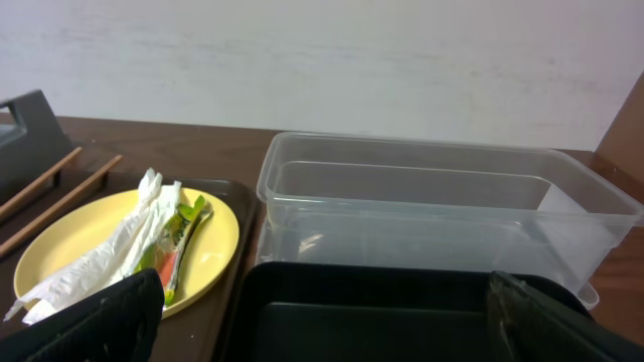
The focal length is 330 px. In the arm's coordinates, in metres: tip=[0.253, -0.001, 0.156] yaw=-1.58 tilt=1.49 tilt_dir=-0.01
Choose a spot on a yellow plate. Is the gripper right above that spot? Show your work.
Yellow plate: at (82, 230)
Spot straight below the gripper: below the picture
Offset right in the picture ≈ -0.241 m
Offset up in the picture ≈ 0.198 m
Picture right, in the arm's axes = (cos(yaw), sin(yaw)) = (cos(-1.58), sin(-1.58)) = (-0.009, -1.000)
Picture up, in the arm's axes = (-sin(yaw), cos(yaw)) = (1.000, -0.009)
Move = offset right · picture right + offset up · picture up = -0.241 · (-0.009, -1.000) + 0.198 · (1.000, -0.009) = (0.200, 0.239) m
Goal = tip + move = (0.253, -0.001) + (0.200, 0.239) = (0.453, 0.238) m
Distance to move = √(0.200² + 0.239²) = 0.312 m
Lined up (within 0.02 m)? 0.312 ≥ 0.02, so no
